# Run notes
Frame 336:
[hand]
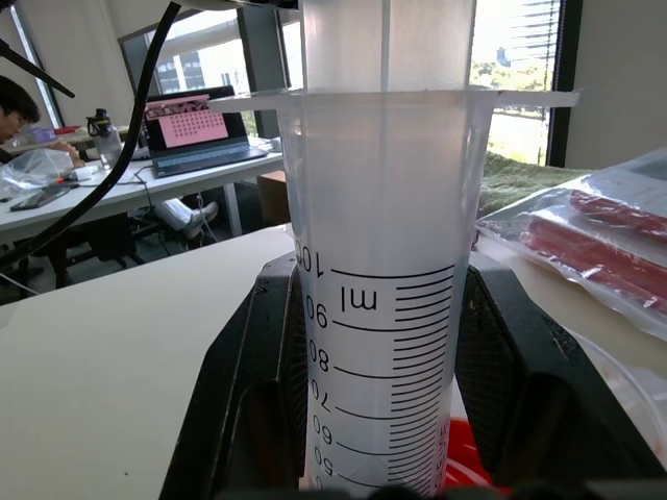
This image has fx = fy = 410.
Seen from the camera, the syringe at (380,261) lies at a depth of 6.8 centimetres.
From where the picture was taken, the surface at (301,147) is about 6.9 centimetres away.
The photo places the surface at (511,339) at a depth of 6.2 centimetres.
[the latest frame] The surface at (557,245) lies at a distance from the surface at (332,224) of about 34.5 centimetres.
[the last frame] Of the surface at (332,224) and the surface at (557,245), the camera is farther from the surface at (557,245).
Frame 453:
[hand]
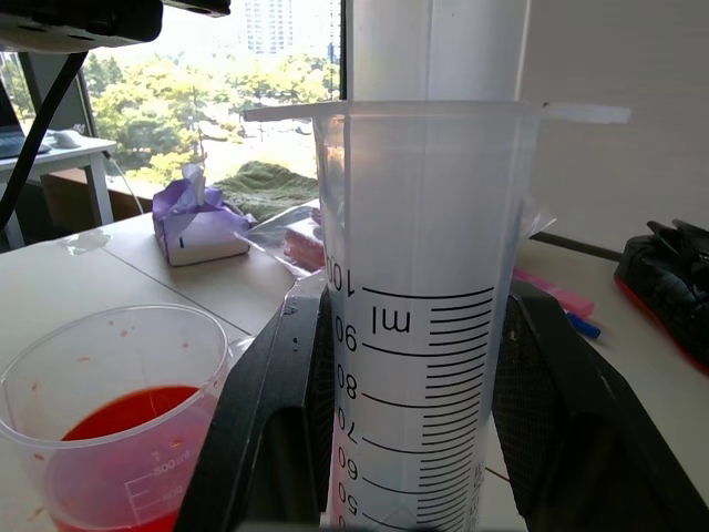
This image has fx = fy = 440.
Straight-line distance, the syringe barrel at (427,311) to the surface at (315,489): 3.2 centimetres.
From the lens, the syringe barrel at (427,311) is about 7.0 centimetres away.
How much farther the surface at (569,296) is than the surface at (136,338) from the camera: 21.3 centimetres.
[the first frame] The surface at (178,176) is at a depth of 113.2 centimetres.
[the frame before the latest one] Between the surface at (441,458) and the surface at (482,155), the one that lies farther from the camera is the surface at (441,458).
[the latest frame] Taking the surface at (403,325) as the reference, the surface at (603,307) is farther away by 36.3 centimetres.
